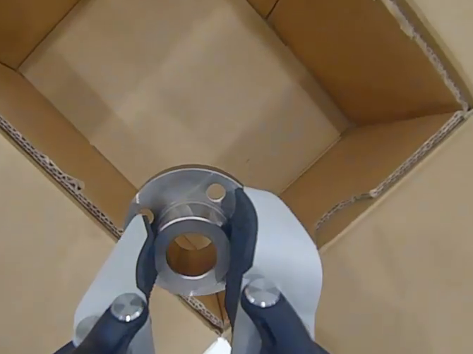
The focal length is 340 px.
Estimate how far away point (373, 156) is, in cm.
26.6
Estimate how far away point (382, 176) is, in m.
0.231
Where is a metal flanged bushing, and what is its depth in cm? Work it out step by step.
Position in the image: (187, 204)
Edge pixels: (170, 290), (189, 167)
Apparent span = √((189 − 170)² + (290 − 167)²) = 124 px
Real span ≈ 4.9 cm
Distance = focal length × real span / apparent span = 340 × 4.9 / 124 = 13.4 cm
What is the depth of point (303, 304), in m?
0.095
